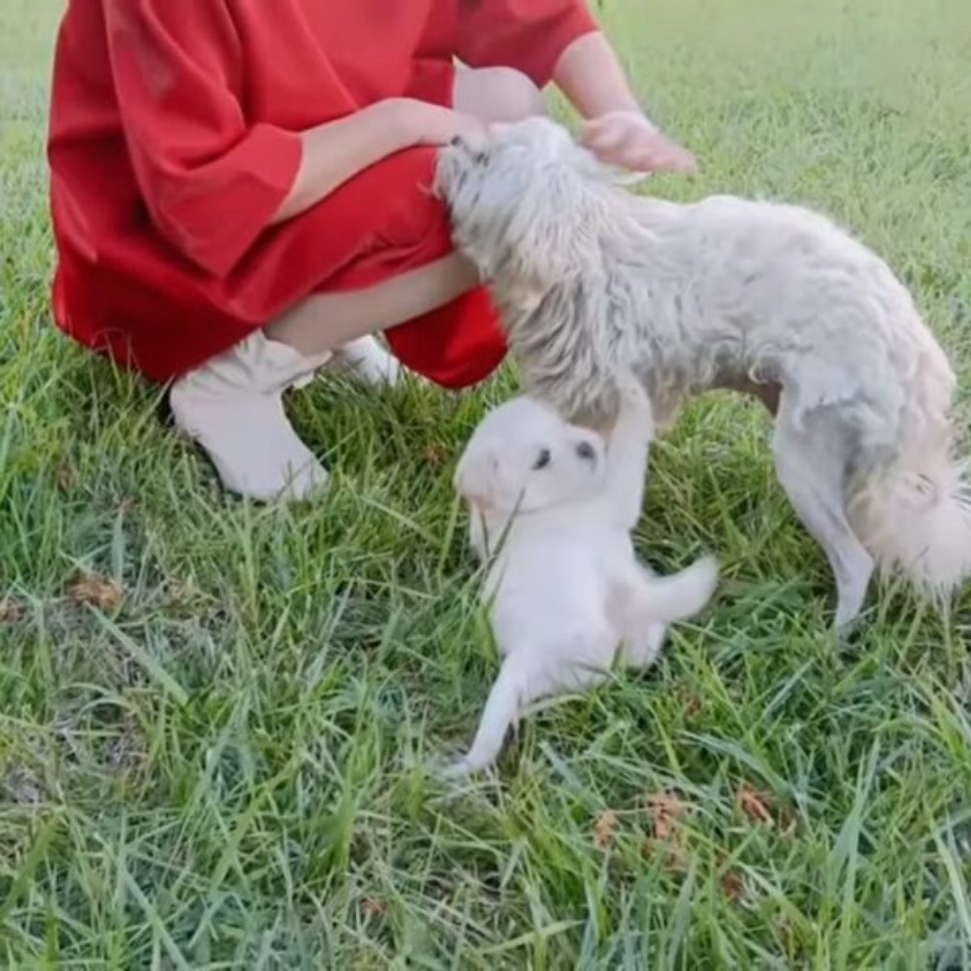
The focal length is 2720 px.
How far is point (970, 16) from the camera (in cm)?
423.6
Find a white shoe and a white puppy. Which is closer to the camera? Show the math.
White shoe: at (251, 419), depth ≈ 307.5 cm
White puppy: at (565, 555), depth ≈ 265.3 cm
Compare the depths: 265.3 < 307.5
Closer: white puppy
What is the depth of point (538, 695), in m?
2.580
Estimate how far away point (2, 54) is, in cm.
420.5
